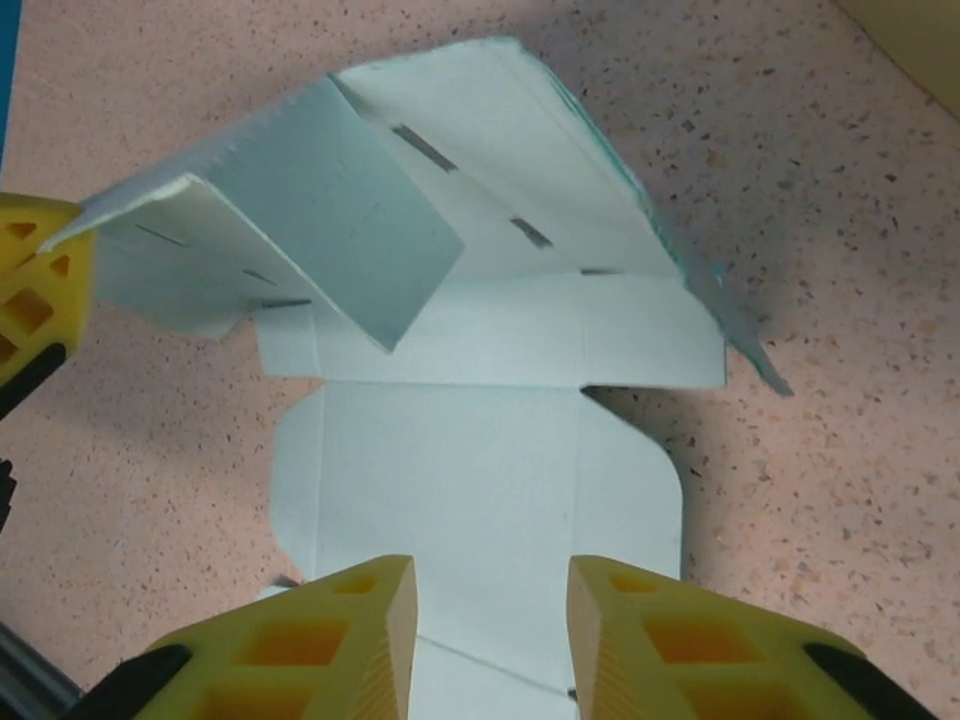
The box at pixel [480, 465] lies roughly 13.8 cm from the fingertips.
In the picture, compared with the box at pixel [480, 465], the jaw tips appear lower.
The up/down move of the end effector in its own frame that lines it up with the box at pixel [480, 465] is 6.5 cm down.
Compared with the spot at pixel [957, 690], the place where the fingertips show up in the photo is higher.
